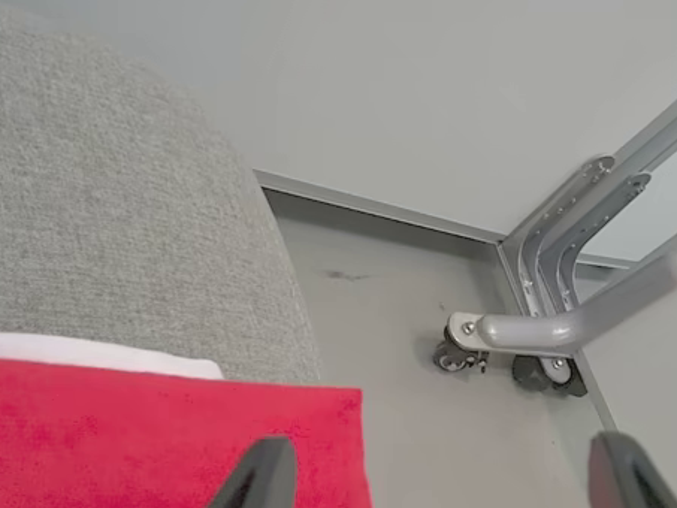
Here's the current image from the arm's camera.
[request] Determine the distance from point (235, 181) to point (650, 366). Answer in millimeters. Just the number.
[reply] 599
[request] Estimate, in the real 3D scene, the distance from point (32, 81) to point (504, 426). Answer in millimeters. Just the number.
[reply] 691
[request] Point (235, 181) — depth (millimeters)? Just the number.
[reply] 310
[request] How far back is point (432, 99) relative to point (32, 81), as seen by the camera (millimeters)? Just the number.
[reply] 404
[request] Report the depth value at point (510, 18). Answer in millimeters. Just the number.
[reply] 619
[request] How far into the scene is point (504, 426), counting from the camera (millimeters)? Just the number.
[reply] 841
